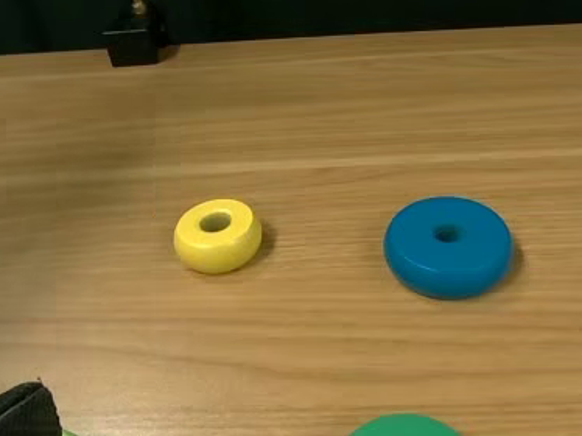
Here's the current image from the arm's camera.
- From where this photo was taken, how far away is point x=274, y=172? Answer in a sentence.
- It's about 415 mm away.
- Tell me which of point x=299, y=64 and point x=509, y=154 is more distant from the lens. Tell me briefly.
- point x=299, y=64
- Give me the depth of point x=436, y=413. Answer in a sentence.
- It's about 254 mm away.
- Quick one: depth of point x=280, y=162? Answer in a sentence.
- I'd say 423 mm.
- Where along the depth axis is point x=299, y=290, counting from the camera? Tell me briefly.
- 323 mm or so.
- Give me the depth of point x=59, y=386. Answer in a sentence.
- It's roughly 293 mm from the lens.
